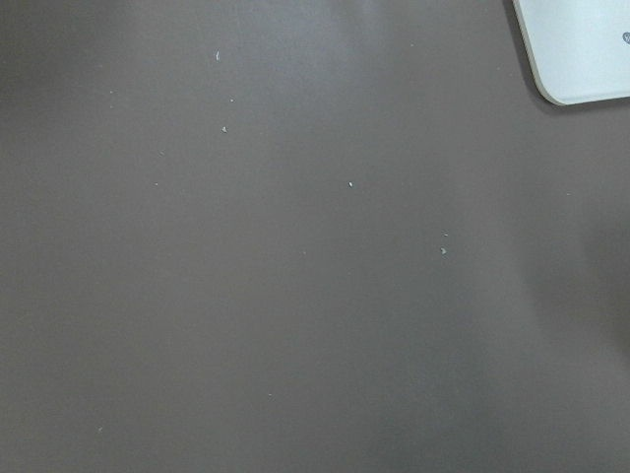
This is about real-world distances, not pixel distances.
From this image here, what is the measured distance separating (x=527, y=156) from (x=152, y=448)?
17.28 inches

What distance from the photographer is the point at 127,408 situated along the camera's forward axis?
0.993ft

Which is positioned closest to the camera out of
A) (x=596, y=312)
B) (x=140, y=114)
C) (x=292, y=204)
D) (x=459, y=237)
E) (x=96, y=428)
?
(x=96, y=428)

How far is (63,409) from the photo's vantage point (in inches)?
11.35

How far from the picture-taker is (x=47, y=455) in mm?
282

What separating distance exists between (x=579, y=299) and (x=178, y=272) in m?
0.410

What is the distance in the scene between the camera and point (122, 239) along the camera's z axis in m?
0.315

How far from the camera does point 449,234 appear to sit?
42.7 cm

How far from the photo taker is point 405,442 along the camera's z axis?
38.1cm

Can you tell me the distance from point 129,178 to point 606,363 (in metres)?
0.504

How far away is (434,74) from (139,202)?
302 millimetres

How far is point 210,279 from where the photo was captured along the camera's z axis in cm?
33.5

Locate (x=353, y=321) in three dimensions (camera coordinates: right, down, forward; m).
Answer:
(0.032, 0.068, 0.376)

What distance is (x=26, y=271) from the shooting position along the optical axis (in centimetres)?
29.0

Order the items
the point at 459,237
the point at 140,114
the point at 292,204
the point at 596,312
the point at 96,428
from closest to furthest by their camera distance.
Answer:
the point at 96,428 → the point at 140,114 → the point at 292,204 → the point at 459,237 → the point at 596,312

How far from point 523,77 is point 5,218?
1.631 feet

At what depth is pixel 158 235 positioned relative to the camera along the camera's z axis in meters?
0.325

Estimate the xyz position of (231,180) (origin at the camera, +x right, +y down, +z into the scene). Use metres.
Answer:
(-0.064, -0.045, 0.351)

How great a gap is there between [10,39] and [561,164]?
0.515m

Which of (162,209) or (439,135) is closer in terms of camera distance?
(162,209)

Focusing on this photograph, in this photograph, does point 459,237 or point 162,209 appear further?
point 459,237

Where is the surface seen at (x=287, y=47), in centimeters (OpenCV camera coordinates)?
(-2.3, -16.1, 38.6)

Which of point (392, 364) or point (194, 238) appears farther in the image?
point (392, 364)
